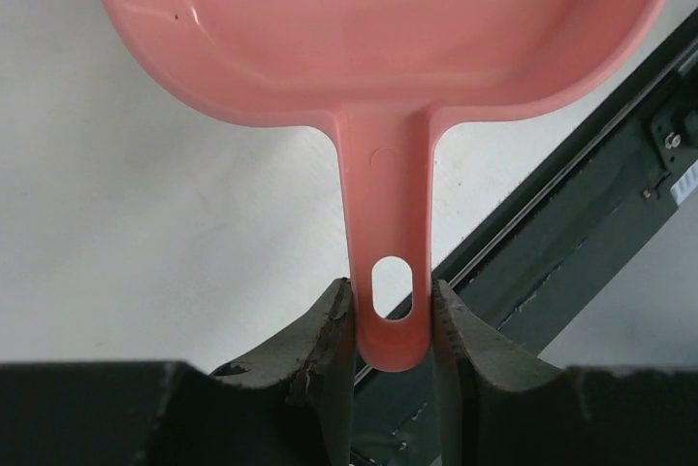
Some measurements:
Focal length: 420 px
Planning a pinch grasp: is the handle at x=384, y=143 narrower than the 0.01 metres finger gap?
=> no
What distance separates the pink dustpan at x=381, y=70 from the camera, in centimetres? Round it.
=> 12 centimetres
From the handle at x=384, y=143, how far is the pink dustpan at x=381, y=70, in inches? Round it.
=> 1 inch
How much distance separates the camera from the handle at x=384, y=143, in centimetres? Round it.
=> 11 centimetres
